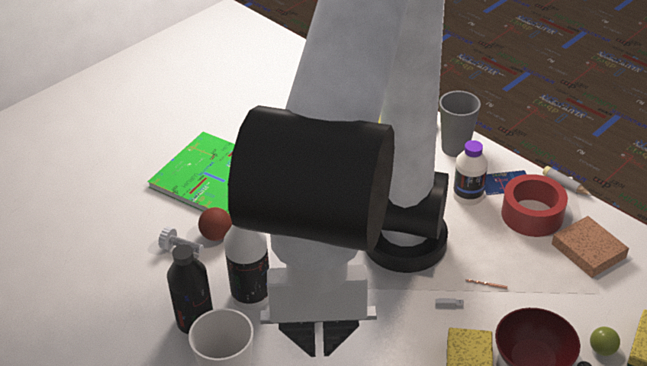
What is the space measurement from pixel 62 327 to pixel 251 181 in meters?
0.78

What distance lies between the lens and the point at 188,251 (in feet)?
4.14

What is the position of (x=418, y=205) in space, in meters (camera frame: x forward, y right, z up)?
(1.352, 0.146, -0.035)

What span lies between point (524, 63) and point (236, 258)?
2.29m

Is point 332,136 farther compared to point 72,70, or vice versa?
point 72,70

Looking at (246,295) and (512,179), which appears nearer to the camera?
(246,295)

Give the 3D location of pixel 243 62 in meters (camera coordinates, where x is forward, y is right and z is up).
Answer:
(1.878, -0.172, 0.258)

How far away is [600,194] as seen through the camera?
2799mm

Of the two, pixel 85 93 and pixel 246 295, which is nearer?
pixel 246 295

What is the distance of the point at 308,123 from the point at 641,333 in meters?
0.80

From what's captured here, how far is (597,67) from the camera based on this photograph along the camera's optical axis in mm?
3308

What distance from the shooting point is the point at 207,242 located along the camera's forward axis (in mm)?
1487

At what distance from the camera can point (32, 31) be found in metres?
1.73

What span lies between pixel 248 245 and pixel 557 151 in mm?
1903

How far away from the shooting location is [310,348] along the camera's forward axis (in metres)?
0.87

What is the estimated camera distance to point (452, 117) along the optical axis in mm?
1564

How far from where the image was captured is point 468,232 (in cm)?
149.0
